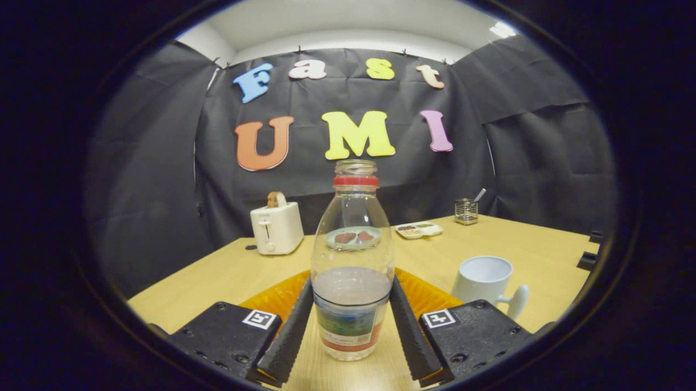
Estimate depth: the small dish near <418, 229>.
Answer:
around 59.0 centimetres
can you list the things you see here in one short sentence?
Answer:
there's a bottle, a mug, a toaster, a couple of plates, a small jar, a table, gripper jaws and colorful letters.
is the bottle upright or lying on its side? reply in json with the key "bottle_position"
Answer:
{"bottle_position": "upright"}
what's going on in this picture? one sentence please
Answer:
a gripper is positioned around a clear plastic bottle on a wooden table, with some kitchen items behind it and colorful letters on a black backdrop.
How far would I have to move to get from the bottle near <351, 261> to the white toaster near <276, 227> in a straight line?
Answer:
around 46.3 centimetres
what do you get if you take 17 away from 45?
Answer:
45 minus 17 is 28.
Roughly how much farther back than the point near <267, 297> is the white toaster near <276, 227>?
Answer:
around 41.6 centimetres
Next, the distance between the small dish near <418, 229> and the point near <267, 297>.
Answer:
around 58.4 centimetres
